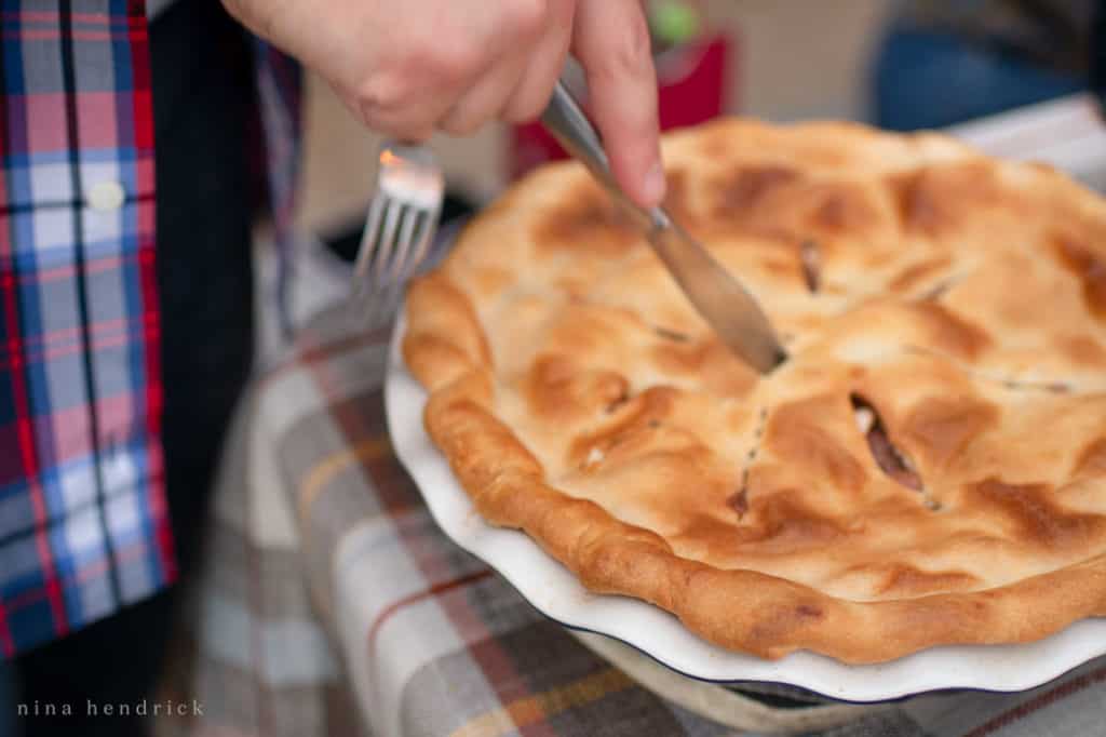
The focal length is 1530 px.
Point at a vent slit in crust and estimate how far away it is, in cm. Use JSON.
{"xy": [750, 458], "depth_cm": 46.9}
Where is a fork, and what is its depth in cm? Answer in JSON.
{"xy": [395, 229], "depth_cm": 51.8}
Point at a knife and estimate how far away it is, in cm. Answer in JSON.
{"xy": [674, 248], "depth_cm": 48.9}
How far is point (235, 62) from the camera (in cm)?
56.9
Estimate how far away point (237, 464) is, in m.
0.62
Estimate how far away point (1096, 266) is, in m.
0.51
